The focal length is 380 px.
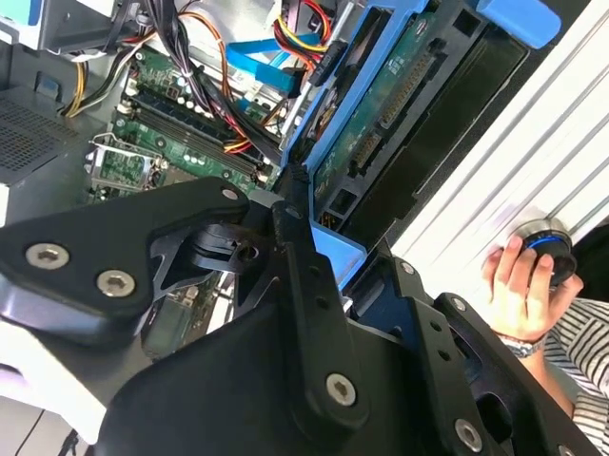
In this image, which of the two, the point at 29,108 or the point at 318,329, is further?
the point at 29,108

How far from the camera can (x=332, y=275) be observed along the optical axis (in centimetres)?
9.0

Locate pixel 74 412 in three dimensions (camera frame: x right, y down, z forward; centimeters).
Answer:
(-3.7, 3.0, 6.1)

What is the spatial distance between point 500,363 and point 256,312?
0.066 meters

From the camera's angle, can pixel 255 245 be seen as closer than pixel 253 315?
No

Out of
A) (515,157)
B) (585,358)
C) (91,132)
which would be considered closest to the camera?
(91,132)

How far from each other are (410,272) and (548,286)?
37.6 cm

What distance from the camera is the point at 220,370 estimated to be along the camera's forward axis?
0.064 metres

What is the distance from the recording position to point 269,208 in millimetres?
117

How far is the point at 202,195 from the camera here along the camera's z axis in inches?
4.01

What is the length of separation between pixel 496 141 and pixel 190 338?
403mm

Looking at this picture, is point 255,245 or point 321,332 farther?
point 255,245

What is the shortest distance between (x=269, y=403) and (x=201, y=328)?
1.360 feet

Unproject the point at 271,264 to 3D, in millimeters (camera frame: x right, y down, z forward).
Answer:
(-8, 10, 99)

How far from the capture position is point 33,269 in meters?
0.060

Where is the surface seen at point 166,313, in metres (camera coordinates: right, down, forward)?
(-0.162, 0.103, 0.448)

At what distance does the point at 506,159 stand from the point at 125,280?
43.9 cm

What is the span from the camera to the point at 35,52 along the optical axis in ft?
1.180

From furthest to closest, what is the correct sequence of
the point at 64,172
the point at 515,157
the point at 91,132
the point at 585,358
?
the point at 585,358, the point at 515,157, the point at 91,132, the point at 64,172

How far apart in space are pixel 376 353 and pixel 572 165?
1.461 feet

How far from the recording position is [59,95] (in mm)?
380

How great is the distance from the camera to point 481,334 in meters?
0.104

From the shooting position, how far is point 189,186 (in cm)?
10.2
